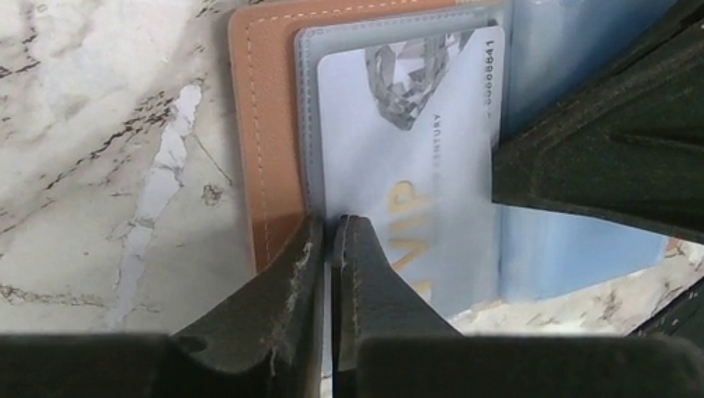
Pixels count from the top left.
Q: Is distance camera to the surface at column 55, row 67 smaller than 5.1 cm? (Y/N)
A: N.
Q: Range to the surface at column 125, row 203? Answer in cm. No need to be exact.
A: Roughly 14 cm.
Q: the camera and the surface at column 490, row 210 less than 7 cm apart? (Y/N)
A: N.
